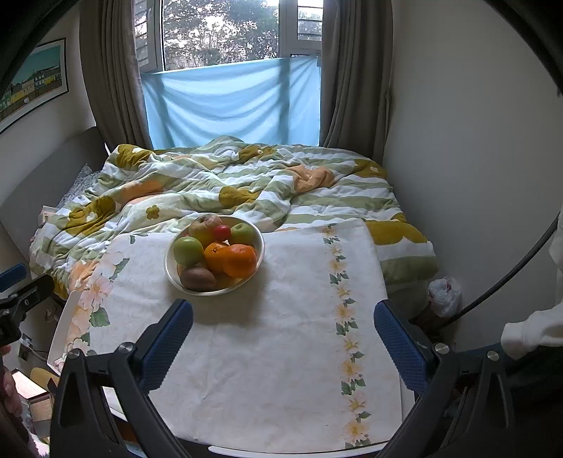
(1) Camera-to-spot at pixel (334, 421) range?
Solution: About 21.3 cm
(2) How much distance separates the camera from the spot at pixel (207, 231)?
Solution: About 39.0 cm
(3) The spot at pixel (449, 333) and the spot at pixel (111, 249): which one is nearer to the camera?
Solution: The spot at pixel (111, 249)
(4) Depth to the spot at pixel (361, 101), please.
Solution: About 111.4 cm
